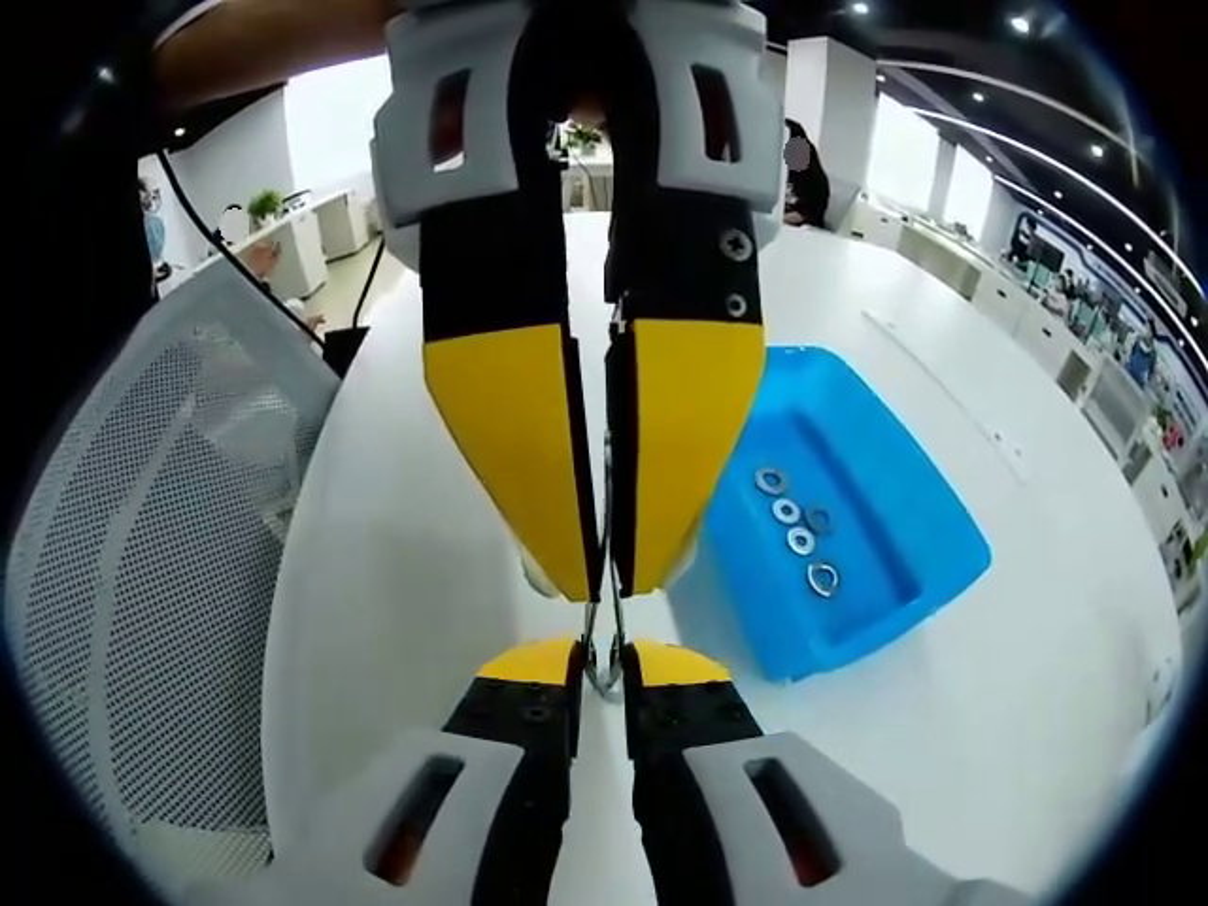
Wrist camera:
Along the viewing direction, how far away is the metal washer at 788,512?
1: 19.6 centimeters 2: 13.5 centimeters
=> 1
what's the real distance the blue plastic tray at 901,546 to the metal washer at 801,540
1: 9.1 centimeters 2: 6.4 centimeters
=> 2
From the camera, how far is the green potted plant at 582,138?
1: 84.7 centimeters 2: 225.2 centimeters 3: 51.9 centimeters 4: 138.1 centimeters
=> 2
